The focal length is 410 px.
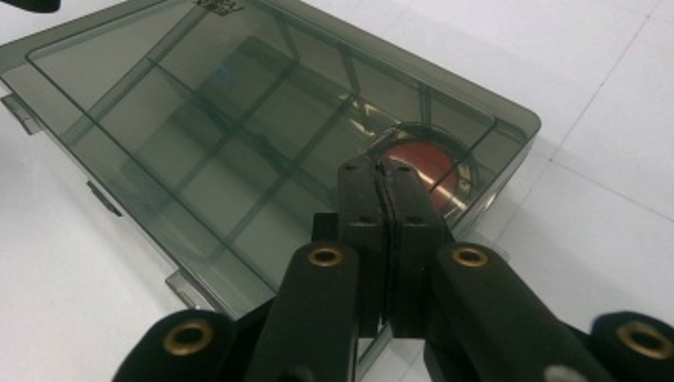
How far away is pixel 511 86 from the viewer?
0.714 feet

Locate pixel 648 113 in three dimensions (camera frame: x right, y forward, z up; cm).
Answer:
(15.1, 19.6, 3.8)

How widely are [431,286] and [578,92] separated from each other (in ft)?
0.594

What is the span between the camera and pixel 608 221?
0.595 ft

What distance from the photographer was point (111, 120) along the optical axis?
0.230 meters

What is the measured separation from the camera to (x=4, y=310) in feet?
0.765

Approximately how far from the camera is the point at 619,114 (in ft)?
0.651

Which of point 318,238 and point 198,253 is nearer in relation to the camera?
point 318,238

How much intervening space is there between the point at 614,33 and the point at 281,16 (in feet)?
0.588

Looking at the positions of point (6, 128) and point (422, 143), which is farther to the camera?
point (6, 128)

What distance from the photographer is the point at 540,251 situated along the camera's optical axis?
0.600 feet

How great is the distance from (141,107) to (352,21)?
13.9cm

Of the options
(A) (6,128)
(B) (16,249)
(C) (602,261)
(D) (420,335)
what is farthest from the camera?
(A) (6,128)

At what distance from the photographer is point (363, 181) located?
0.101 metres

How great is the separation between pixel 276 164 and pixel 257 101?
0.047 meters

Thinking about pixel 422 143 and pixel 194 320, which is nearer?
pixel 194 320

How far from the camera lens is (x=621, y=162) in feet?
0.622

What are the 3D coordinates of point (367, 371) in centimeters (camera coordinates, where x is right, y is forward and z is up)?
(1.3, 17.5, -7.6)

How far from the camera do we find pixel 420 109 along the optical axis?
20.0 cm

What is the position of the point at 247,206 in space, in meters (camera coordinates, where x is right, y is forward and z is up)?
(-0.048, 0.223, -0.008)

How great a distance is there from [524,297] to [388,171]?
0.054m

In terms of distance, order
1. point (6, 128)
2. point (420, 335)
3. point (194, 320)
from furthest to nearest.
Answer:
point (6, 128)
point (420, 335)
point (194, 320)

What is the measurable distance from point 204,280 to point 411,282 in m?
0.156
